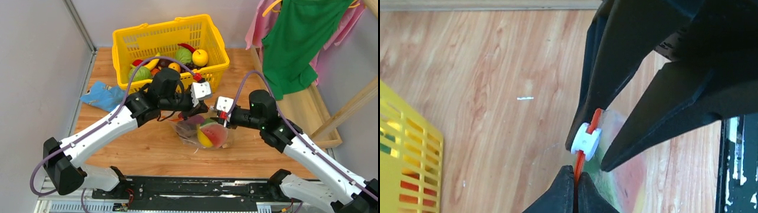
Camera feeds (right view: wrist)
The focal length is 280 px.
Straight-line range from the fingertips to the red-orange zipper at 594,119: 3.3 centimetres.
